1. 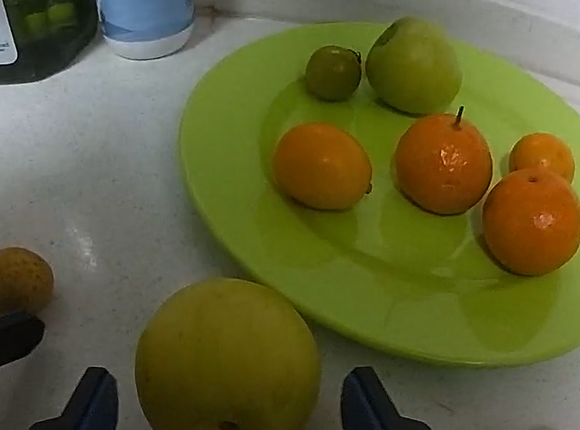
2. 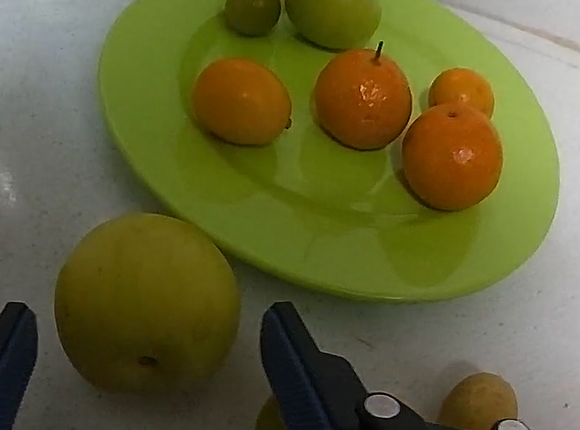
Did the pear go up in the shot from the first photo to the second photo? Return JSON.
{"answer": "yes"}

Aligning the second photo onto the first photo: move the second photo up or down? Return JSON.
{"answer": "down"}

